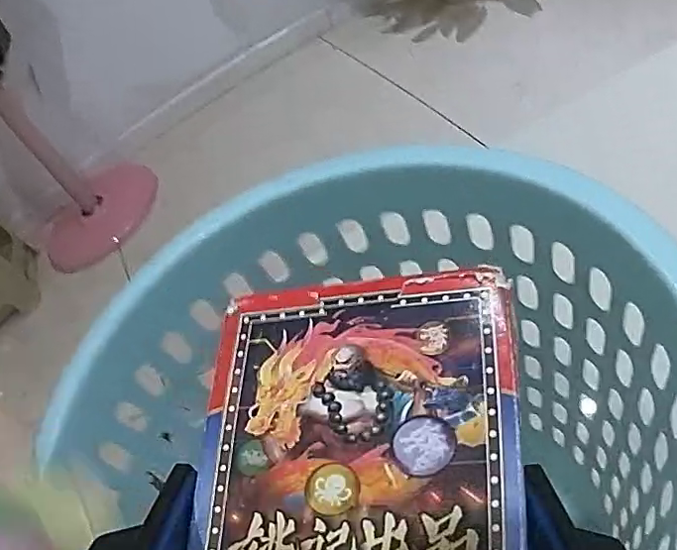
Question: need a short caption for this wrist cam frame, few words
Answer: Gripper holding illustrated box over basket

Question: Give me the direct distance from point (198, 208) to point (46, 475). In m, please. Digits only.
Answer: 1.237

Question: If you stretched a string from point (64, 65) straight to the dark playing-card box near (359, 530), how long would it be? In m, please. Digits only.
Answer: 1.692

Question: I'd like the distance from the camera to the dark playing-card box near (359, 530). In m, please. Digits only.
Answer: 0.089

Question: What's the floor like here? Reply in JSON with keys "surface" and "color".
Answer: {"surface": "tile floor", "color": "off-white"}

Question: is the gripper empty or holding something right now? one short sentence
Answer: It's holding something between its jaws.

